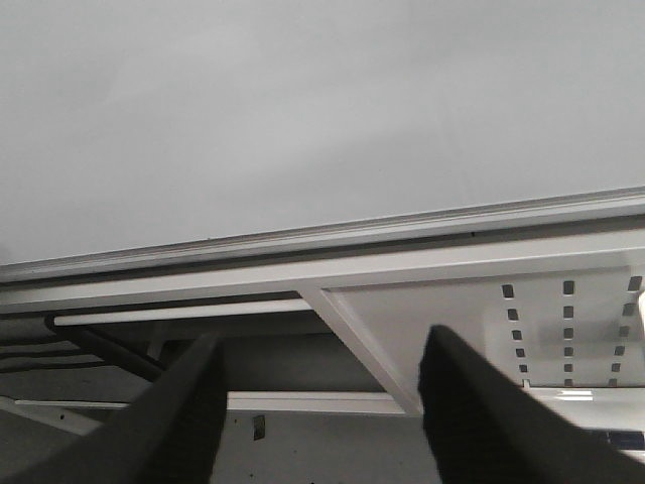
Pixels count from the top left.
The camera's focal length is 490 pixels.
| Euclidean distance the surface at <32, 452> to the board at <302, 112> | 121.2 cm |
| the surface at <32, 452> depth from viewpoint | 110.4 cm |
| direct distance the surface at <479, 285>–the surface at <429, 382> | 26.5 cm |
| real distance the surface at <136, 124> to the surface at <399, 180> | 13.9 cm |
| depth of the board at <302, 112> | 23.2 cm |
